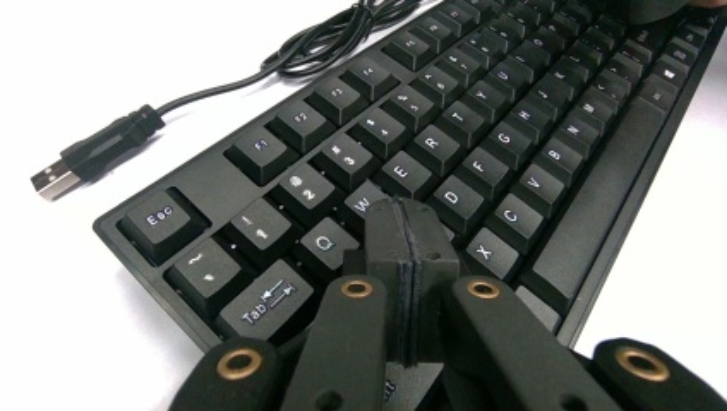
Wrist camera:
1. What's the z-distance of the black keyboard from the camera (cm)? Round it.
15
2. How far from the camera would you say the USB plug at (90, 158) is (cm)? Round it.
13
